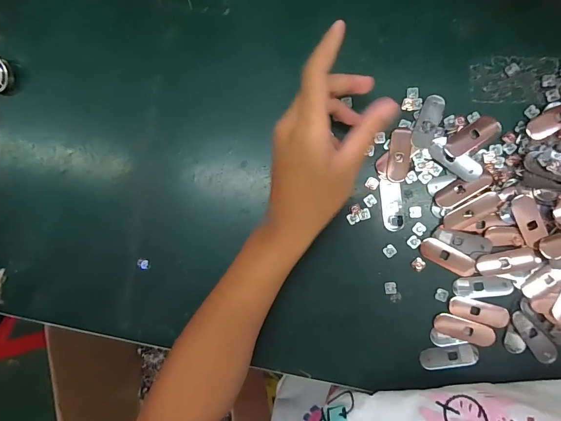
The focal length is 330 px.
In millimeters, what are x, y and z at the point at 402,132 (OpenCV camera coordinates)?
(110, -70, 291)

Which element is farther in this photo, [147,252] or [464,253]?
[147,252]

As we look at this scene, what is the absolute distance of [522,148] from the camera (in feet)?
0.91

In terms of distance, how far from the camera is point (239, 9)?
12.77 inches

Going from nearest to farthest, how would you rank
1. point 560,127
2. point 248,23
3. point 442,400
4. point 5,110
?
point 442,400 < point 560,127 < point 248,23 < point 5,110

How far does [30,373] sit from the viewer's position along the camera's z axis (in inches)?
50.56

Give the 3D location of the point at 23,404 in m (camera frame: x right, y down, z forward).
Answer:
(-0.996, 0.753, 1.300)

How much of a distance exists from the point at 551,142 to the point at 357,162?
176mm

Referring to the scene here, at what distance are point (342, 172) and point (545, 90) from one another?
0.669 feet

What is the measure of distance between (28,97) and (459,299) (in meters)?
0.49

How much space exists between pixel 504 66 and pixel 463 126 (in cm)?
6.4

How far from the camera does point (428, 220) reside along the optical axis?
292mm

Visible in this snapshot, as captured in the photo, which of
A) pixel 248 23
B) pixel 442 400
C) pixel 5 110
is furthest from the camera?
pixel 5 110

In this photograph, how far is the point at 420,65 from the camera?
11.59 inches

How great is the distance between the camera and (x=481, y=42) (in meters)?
0.29

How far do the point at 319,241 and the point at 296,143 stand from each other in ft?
0.38

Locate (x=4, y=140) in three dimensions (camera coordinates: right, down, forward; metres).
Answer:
(-0.302, -0.077, 0.367)

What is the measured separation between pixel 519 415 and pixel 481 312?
8.7 centimetres

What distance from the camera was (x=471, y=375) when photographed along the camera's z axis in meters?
0.28

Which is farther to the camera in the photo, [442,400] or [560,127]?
[560,127]

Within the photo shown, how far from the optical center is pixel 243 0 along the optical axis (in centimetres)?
32.4

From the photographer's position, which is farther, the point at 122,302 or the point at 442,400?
the point at 122,302

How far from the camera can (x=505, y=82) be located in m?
0.28
